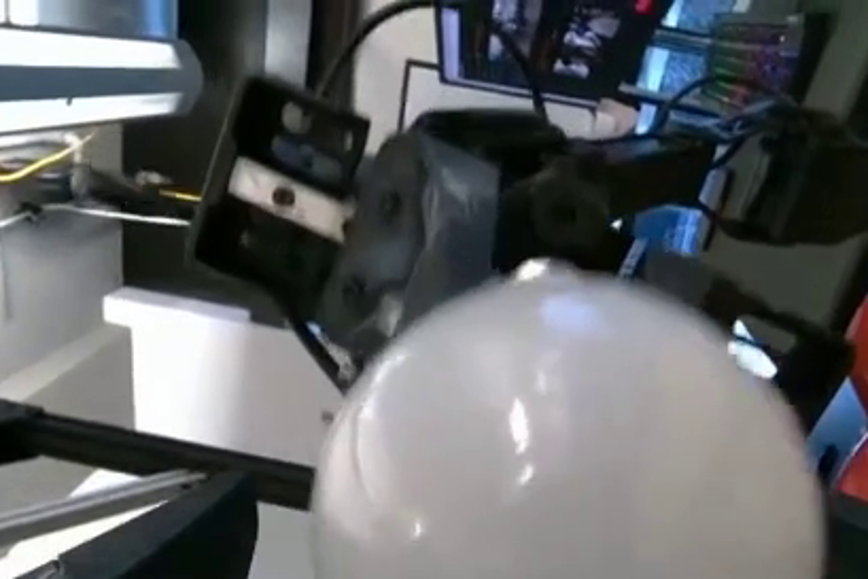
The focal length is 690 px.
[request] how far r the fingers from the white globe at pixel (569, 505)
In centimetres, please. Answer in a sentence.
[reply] Measured at the fingertips, my distance to the white globe at pixel (569, 505) is 3 centimetres.
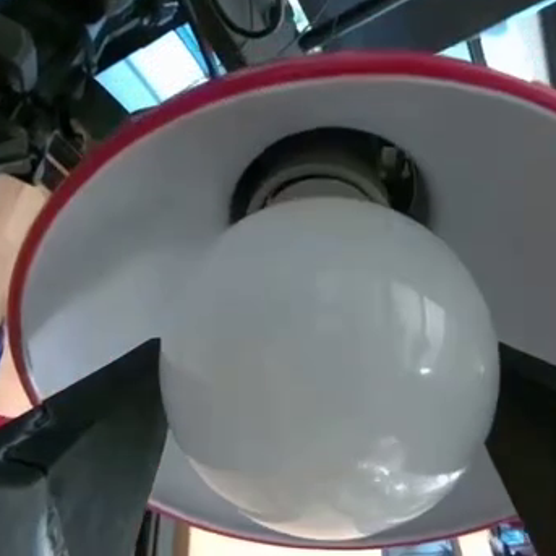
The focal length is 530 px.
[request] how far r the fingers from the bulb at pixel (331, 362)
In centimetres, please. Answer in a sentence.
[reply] Measured at the fingertips, my distance to the bulb at pixel (331, 362) is 3 centimetres.
